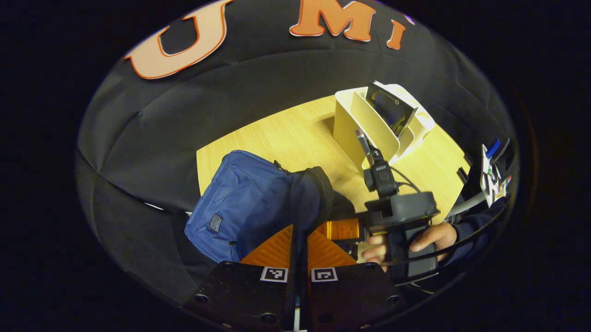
Camera distance of the surface at x=335, y=272 in cm? Round it.
=> 6 centimeters
Say the depth of the blue schoolbag @ x=249, y=202. Measure in cm. Round it.
=> 35 centimeters
the depth at the surface at x=266, y=225 in cm? Round it.
=> 32 centimeters
